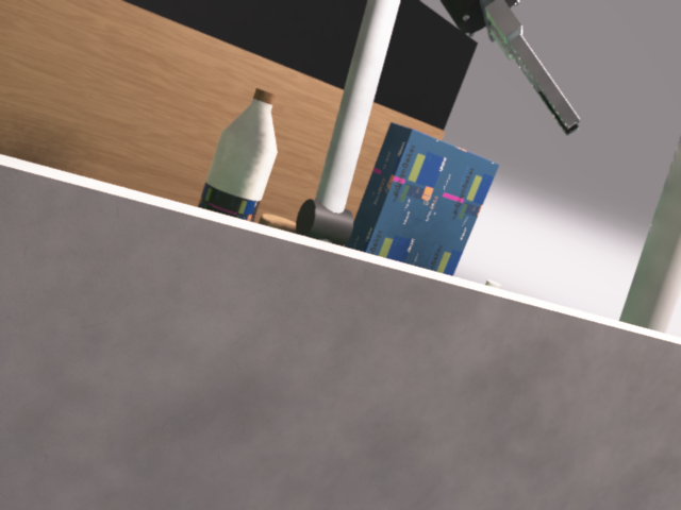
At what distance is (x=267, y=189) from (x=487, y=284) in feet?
1.82

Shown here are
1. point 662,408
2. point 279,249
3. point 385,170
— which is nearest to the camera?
point 279,249

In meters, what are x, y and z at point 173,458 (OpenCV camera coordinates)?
(-0.092, 0.112, 0.328)

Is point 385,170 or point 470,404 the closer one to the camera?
point 470,404

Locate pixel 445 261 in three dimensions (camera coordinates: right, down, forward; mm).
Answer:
(161, 11, 913)

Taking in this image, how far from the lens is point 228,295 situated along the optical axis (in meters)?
0.31

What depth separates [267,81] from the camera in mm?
1306

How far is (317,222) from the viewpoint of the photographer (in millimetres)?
738

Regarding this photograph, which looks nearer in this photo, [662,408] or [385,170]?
[662,408]

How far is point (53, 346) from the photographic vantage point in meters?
0.28

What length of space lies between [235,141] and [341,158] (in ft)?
0.63

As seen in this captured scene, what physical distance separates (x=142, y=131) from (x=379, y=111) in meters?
0.55

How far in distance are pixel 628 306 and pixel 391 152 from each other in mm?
354

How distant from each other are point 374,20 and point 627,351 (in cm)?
50.4

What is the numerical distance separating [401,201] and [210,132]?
0.63m

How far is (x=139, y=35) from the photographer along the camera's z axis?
118.7 centimetres

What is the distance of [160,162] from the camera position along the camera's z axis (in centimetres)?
127.9

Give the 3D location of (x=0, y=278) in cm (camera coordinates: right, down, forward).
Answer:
(-15.2, 1.1, 26.6)

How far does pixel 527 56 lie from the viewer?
0.46 m

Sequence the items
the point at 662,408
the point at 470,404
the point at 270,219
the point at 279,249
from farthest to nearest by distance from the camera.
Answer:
the point at 270,219
the point at 662,408
the point at 470,404
the point at 279,249

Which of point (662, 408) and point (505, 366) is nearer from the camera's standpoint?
point (505, 366)

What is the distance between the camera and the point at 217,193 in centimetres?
87.3

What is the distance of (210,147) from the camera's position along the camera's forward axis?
51.45 inches
